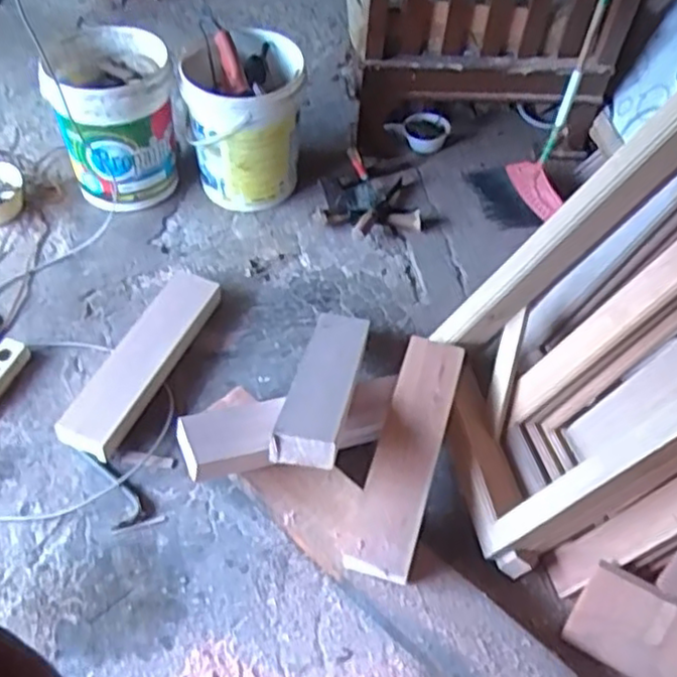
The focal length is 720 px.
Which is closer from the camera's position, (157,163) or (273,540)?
(273,540)

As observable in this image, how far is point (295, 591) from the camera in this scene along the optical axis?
132.1cm

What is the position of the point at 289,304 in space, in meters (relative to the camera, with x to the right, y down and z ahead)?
(-0.120, -0.083, 1.766)

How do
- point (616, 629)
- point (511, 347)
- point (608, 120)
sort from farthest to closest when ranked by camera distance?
point (608, 120) > point (511, 347) > point (616, 629)

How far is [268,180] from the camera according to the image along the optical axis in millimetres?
1884

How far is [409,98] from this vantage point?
2.01 m

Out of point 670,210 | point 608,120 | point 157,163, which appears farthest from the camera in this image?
point 608,120

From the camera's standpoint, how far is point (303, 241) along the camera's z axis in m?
1.87

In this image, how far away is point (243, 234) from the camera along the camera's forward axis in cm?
189.6

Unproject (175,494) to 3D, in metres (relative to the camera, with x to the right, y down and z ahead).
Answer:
(-0.325, 0.311, 1.431)

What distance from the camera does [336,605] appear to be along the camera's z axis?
1.31 m

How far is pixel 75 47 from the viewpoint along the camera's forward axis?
1.83 metres

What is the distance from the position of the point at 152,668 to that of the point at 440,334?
84.0 cm

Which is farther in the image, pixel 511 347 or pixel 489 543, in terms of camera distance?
pixel 511 347

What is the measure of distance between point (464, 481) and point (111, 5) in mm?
2074

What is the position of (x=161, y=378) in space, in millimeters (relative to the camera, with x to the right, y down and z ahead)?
(-391, 88, 1580)

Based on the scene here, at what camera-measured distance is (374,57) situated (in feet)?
6.42

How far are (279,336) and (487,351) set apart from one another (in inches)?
19.13

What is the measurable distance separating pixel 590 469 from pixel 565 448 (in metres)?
0.33

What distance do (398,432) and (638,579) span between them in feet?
1.58

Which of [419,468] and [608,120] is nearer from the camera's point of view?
[419,468]

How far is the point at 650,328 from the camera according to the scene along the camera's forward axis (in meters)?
1.31

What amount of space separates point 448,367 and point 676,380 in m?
0.42
